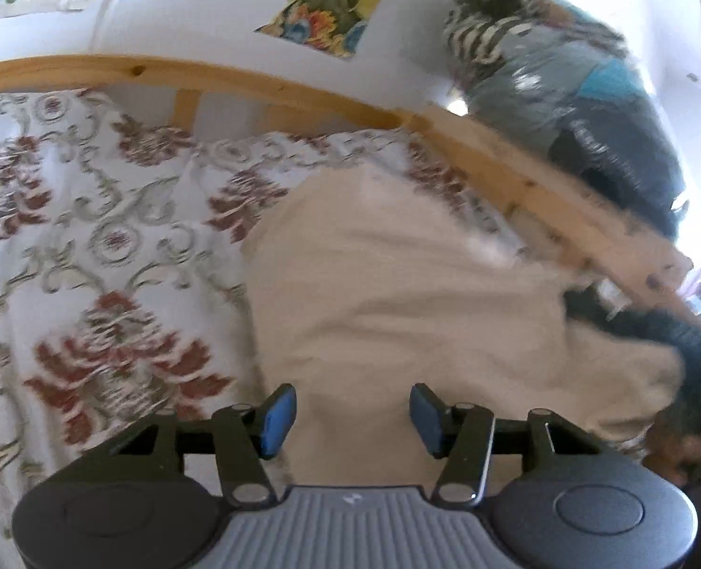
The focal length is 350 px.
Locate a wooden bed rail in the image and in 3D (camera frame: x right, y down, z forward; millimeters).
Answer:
[492,159], at (298, -269, 667)

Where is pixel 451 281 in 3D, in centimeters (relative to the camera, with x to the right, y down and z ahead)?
(5.1, -0.2, 17.2)

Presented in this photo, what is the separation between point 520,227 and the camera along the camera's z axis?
635 millimetres

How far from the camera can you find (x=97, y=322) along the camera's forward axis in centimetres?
23.8

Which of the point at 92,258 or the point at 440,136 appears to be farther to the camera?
the point at 440,136

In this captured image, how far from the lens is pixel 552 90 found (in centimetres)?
47.8

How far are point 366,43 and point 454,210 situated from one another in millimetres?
458

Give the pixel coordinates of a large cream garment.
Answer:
(398, 281)

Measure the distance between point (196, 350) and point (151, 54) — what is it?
1.915ft

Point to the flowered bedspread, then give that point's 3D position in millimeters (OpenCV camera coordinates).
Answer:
(91,225), at (-293, -72, 314)

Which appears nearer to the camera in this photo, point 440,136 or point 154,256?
point 154,256

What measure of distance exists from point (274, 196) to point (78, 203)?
0.906 feet

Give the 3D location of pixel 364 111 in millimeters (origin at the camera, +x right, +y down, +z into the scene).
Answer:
(30, -396, 729)

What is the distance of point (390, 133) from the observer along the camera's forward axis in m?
0.684

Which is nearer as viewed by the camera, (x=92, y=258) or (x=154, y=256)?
(x=92, y=258)

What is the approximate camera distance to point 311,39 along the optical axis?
62.4 centimetres

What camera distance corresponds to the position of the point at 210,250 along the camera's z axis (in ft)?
1.269

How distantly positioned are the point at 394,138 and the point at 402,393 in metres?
0.645

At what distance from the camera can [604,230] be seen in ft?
1.620

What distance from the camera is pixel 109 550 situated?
1.32 inches
